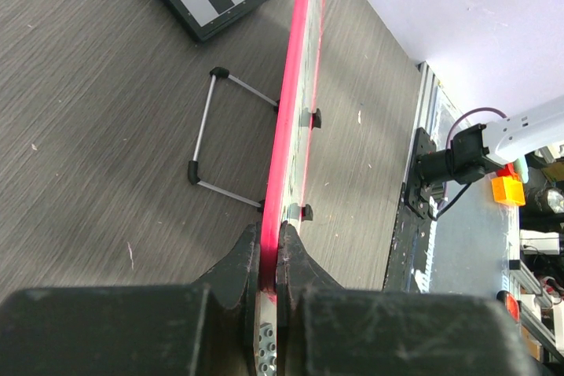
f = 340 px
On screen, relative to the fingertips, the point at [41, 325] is lower.
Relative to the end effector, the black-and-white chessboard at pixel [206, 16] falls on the left.
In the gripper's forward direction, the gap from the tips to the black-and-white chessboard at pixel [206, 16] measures 33.6 centimeters.
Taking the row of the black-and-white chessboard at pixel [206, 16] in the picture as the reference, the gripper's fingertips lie below it.
